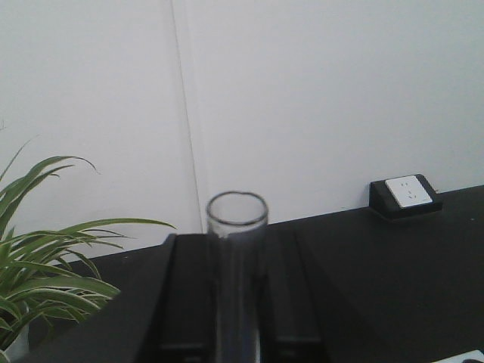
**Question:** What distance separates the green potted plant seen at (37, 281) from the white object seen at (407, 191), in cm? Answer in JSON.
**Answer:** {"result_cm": 84.3}

